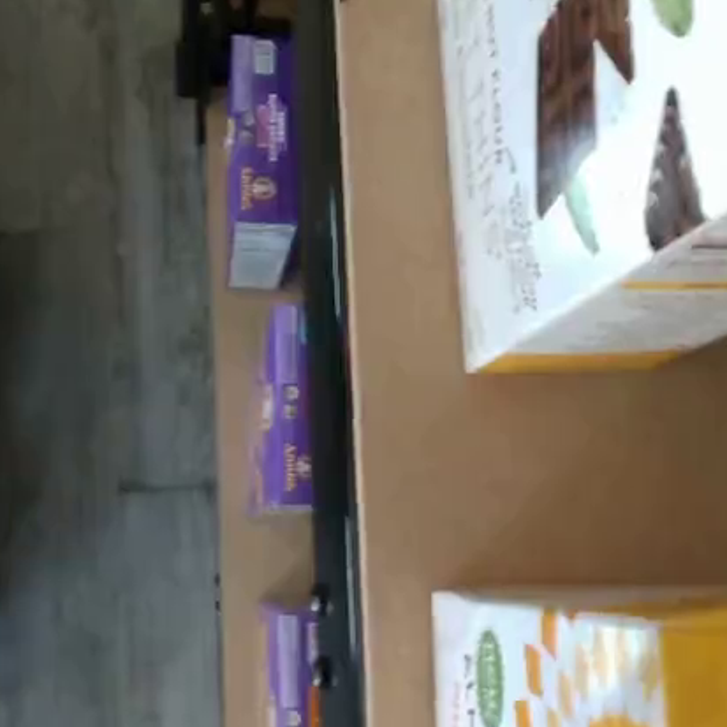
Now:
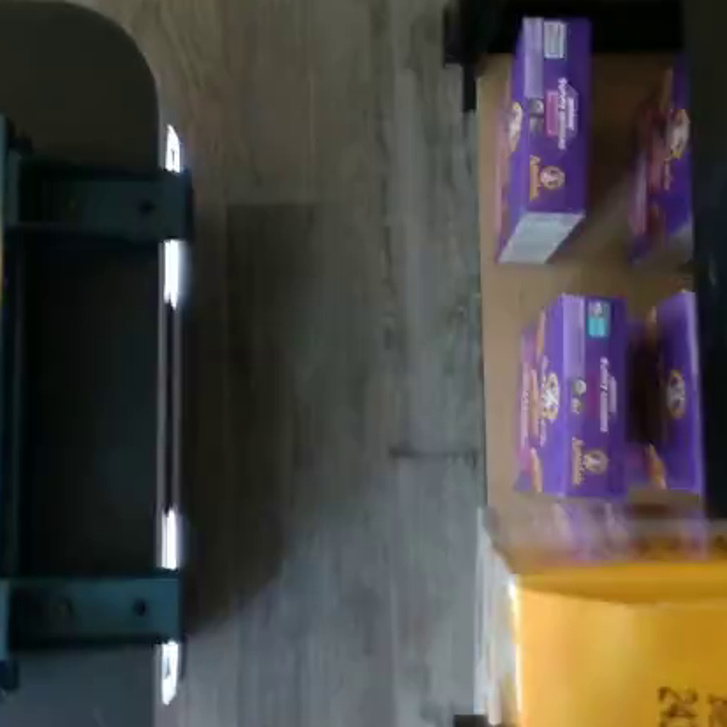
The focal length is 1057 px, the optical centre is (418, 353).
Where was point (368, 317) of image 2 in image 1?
[97, 348]
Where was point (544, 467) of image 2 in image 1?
[264, 478]
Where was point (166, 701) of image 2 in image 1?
out of view
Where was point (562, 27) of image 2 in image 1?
[272, 46]
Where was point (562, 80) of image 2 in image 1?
[272, 95]
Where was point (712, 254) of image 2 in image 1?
[308, 163]
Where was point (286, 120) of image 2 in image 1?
[7, 146]
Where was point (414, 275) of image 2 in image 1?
[146, 305]
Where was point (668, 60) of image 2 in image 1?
hidden
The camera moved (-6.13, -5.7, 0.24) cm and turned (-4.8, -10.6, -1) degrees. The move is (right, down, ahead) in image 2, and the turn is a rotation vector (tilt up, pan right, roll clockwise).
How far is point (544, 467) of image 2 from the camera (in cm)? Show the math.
In image 1: (264, 478)
Lens distortion: small
Corrected for the turn = (264, 478) rotated by (4.8, 10.6, 1) degrees = (460, 387)
Shift in x = 460 - 544 = -84 px
Pixels from centre = 460 - 418 = 42 px
Depth = (focal length * move right - pixels from centre * move ahead) / shift = (1057 * (-6.13) - 42 * 0.24) / (-84) = (-6479.41 - 10.08) / (-84) = -6489.49 / (-84) = 77.3 cm
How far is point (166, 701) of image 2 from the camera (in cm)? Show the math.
In image 1: out of view, so can't triangulate
Depth ~ 66.7 cm
